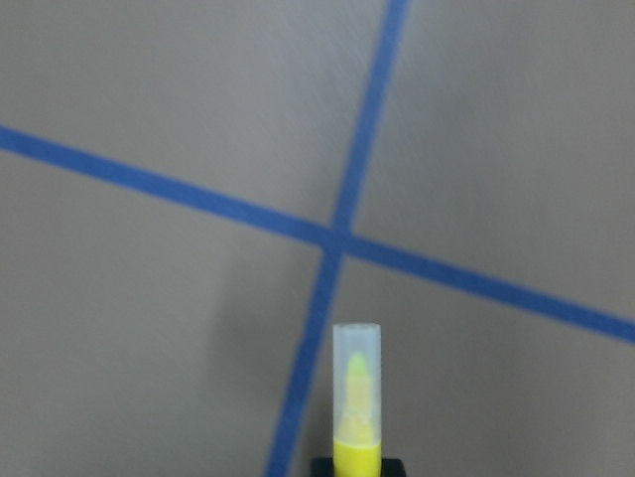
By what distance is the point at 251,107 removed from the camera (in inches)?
9.25

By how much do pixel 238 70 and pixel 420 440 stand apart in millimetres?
204

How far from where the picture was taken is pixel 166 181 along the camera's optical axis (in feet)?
0.742

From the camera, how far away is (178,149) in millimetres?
229

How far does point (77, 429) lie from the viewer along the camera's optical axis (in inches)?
8.11

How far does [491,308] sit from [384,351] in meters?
0.058

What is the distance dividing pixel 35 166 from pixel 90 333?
8.6 cm

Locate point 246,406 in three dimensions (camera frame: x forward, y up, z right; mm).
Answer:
(212, -79, -33)

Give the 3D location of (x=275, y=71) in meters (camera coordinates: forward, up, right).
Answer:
(0.239, 0.086, -0.022)

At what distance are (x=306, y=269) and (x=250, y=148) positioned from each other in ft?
0.221

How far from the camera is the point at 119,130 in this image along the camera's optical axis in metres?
0.229

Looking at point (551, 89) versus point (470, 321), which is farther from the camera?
point (551, 89)

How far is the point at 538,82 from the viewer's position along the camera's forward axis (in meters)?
0.247

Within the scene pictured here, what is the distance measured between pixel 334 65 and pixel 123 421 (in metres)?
0.202

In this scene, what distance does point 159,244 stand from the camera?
8.69 inches

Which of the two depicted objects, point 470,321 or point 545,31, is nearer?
point 470,321

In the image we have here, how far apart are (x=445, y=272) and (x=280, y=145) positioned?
4.13 inches

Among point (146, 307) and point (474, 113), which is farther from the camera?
point (474, 113)

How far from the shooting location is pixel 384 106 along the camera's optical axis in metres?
0.239

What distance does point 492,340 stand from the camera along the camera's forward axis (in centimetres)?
22.4

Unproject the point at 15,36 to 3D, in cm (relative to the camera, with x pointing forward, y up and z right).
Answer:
(23.4, 10.3, -15.5)
